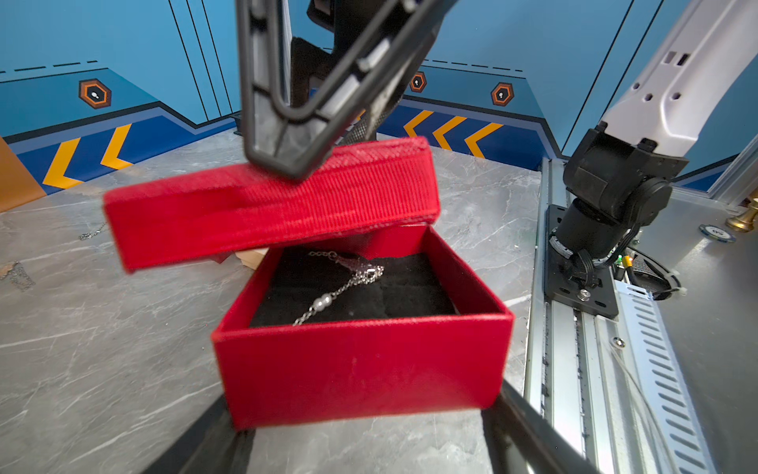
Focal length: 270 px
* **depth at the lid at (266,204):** 2.7 inches
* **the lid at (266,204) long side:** 3.3 inches
